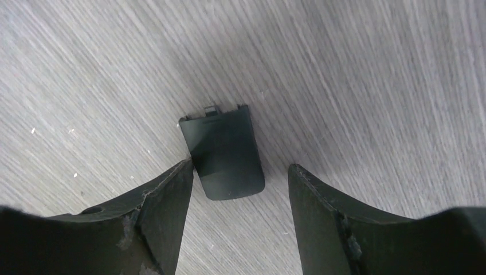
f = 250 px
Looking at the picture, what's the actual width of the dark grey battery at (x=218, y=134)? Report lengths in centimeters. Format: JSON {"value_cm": 3.9}
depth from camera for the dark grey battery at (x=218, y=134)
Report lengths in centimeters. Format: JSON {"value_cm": 13.7}
